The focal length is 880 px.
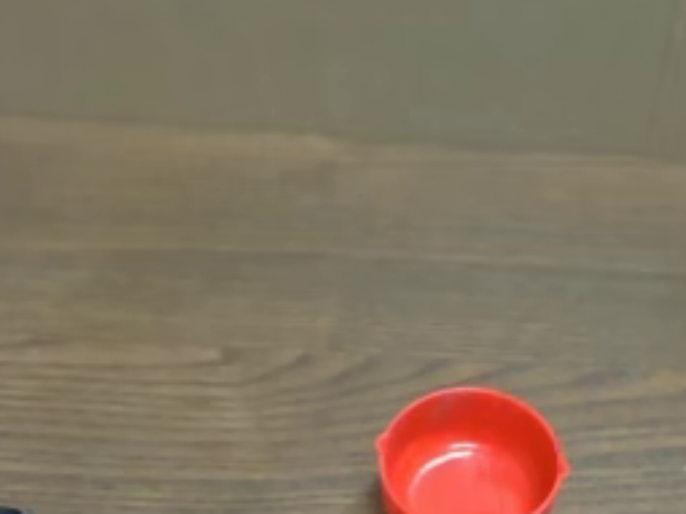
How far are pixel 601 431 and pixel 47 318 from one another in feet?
0.842

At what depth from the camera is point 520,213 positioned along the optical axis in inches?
20.64

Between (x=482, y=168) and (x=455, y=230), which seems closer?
(x=455, y=230)

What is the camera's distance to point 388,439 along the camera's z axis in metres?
0.311

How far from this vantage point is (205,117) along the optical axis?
2.049ft

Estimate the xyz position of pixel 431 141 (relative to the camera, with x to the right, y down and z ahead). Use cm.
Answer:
(6.4, -8.2, 61.5)

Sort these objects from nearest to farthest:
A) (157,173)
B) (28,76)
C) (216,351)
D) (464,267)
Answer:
(216,351) < (464,267) < (157,173) < (28,76)

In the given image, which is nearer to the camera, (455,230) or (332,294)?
(332,294)

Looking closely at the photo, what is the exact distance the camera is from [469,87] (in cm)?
59.6

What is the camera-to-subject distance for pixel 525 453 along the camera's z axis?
31.6cm

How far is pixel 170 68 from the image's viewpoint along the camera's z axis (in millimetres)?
609

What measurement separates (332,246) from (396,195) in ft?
0.243

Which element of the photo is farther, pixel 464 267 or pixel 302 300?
pixel 464 267

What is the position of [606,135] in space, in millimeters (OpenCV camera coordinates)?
(187, -86, 602)

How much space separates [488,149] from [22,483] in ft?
1.253

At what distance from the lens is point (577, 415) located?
0.365 m

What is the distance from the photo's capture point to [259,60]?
0.601 m

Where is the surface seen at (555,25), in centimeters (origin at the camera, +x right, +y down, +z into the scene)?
(14.2, -15.4, 56.8)

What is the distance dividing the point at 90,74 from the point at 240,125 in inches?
4.08

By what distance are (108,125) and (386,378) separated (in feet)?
1.088

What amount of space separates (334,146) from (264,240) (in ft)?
0.441

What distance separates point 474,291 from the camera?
0.449m

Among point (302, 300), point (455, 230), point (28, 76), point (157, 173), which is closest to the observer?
point (302, 300)
